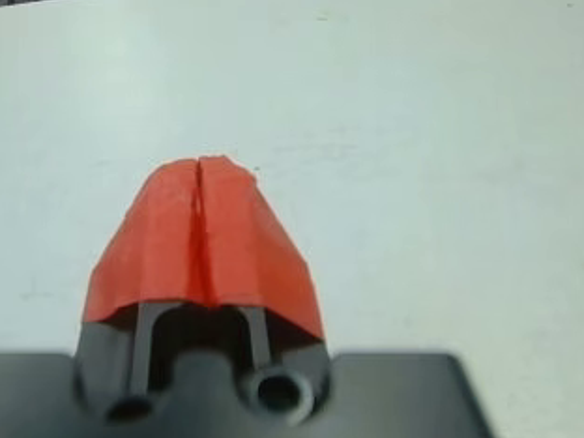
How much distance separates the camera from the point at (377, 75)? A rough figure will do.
35 centimeters
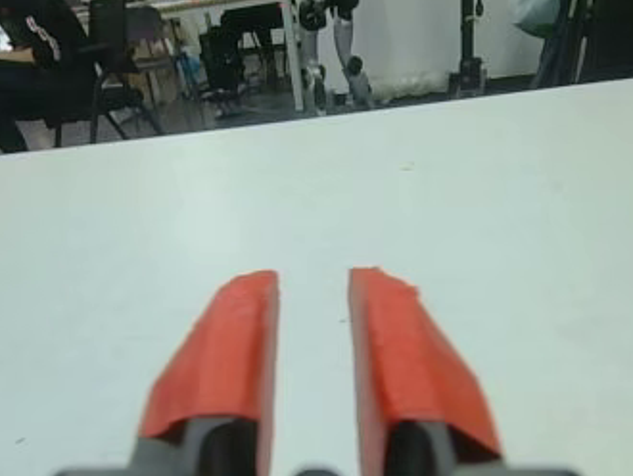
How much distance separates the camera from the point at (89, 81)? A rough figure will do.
272 centimeters
